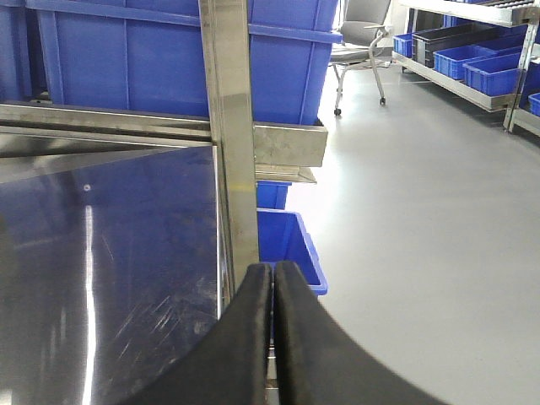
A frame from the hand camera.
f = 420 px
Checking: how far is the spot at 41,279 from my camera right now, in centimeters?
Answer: 36.4 centimeters
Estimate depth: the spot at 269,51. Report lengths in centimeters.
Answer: 68.6 centimeters
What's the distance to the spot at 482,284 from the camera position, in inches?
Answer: 59.7 inches
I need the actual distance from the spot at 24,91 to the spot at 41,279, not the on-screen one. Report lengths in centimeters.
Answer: 45.0 centimeters
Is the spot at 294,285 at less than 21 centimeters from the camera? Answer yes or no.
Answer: Yes
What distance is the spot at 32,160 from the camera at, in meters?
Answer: 0.598 meters
